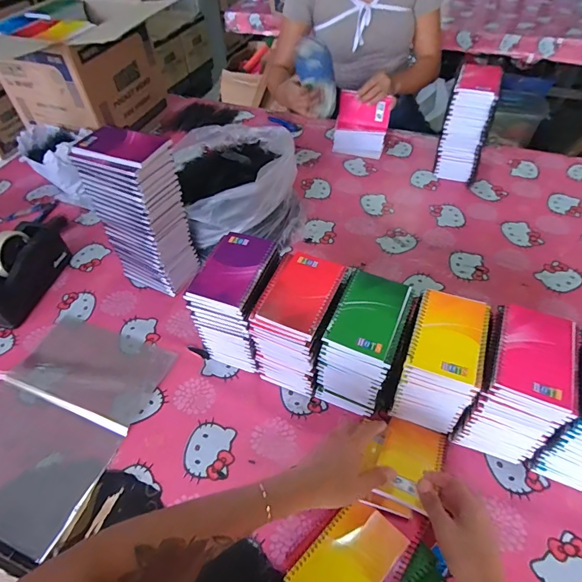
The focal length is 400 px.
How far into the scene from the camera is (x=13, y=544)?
54.0cm

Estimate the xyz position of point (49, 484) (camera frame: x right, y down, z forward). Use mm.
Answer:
(-351, 281, 576)

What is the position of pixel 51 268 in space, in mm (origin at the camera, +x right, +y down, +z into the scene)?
(-497, -47, 821)

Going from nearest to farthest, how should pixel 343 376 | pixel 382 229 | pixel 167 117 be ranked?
pixel 343 376
pixel 382 229
pixel 167 117

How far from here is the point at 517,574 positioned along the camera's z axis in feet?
1.595

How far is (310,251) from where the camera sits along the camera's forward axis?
2.832 ft

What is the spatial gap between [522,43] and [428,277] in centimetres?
157.8

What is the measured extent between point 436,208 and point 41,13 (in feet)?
3.905

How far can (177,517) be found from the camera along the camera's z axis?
0.391 m

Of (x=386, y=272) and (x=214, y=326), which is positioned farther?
(x=386, y=272)

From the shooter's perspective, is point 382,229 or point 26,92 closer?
point 382,229

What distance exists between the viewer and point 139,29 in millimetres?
1104

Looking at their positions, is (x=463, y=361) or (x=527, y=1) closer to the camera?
(x=463, y=361)

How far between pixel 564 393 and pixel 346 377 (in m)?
0.258

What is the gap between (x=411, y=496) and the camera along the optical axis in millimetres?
492

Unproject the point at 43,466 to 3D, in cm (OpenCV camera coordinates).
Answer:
(-36.5, 25.9, 58.5)

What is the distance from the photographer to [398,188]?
1.005 m

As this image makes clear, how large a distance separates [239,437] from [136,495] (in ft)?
0.532

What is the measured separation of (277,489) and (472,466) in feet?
0.988

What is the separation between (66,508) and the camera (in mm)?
556

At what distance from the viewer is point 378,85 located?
1.023m

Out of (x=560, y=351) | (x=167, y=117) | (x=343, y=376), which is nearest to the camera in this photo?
(x=560, y=351)

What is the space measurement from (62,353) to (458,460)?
0.681 meters
